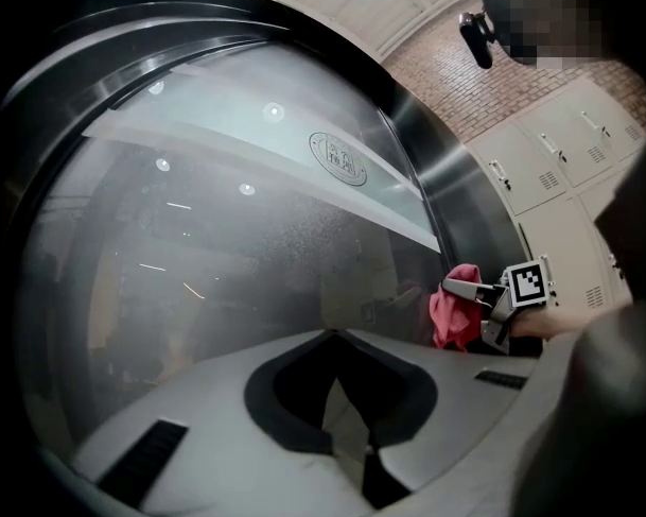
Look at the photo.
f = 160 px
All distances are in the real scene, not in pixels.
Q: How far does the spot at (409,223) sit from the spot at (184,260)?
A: Approximately 38.3 centimetres.
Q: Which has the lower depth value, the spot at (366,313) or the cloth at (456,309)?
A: The spot at (366,313).
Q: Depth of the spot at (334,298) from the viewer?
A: Approximately 16.0 centimetres.
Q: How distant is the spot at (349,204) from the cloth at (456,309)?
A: Approximately 27.7 centimetres.
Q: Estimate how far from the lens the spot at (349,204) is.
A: Approximately 21.9 centimetres.
